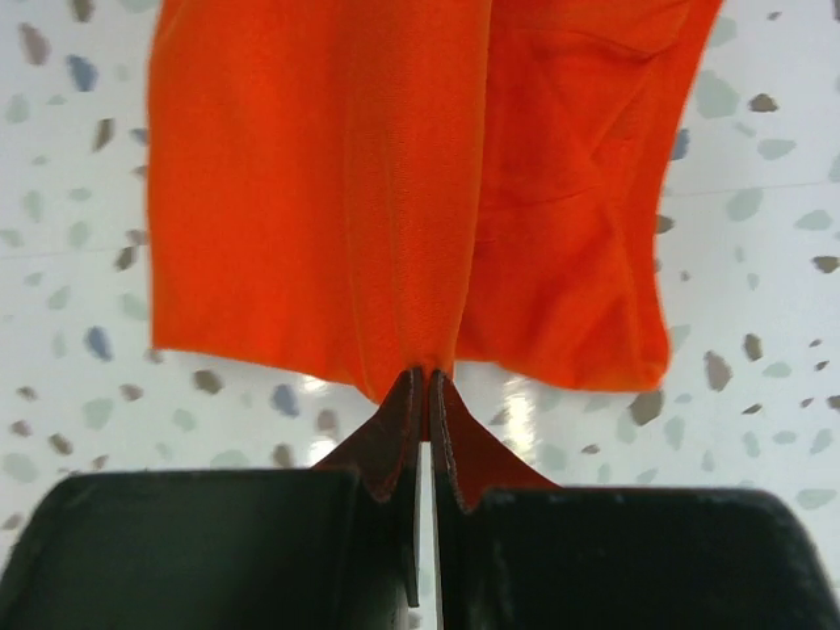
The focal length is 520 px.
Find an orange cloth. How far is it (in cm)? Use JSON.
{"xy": [395, 184], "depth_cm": 16.7}
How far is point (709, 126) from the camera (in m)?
0.241
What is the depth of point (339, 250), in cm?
23.1
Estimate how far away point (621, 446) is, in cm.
26.2
